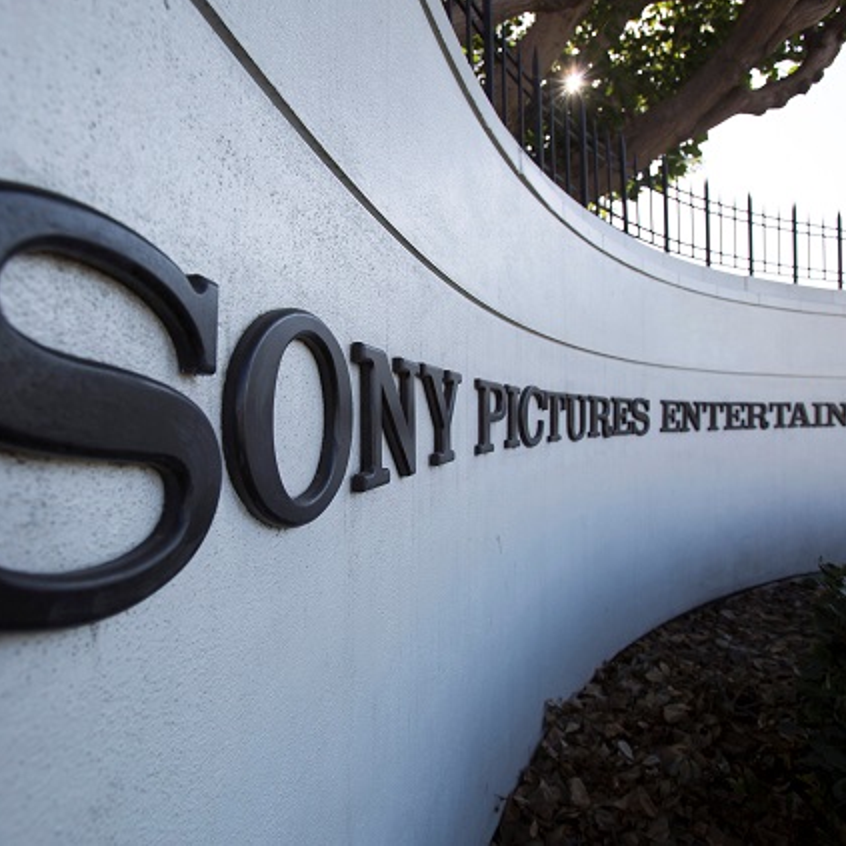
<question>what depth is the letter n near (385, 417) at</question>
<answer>179.9 cm, roughly.</answer>
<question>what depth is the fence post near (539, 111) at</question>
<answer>354.4 cm, roughly.</answer>
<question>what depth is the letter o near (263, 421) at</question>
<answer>126.4 cm, roughly.</answer>
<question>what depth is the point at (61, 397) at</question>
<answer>89.2 cm, roughly.</answer>
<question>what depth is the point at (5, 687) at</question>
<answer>87.9 cm, roughly.</answer>
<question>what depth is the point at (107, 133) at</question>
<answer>99.8 cm, roughly.</answer>
